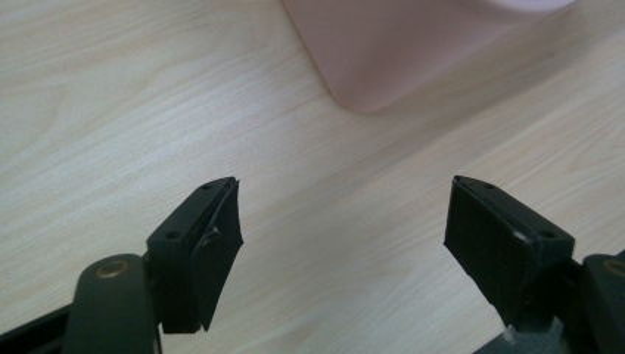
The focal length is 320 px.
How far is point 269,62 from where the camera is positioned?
189mm

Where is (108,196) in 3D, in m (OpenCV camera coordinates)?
(-0.110, 0.011, 0.172)

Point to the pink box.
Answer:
(382,50)

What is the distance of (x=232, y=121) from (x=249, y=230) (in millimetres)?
64

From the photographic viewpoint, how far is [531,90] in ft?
0.726

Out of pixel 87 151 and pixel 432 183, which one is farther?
pixel 432 183

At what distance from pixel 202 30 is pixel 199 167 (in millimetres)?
79

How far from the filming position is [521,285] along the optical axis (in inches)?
2.78

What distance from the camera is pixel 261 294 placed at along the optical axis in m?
0.186

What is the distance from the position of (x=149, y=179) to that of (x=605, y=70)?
1.050ft

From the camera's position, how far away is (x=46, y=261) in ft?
0.543

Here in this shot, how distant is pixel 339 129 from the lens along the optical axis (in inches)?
7.71

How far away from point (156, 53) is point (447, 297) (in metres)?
0.230

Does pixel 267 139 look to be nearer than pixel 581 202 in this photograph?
Yes

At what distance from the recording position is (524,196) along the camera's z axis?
0.219m

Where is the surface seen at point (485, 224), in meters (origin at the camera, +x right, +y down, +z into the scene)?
(0.045, 0.012, 0.083)

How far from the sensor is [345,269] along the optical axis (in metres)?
0.196
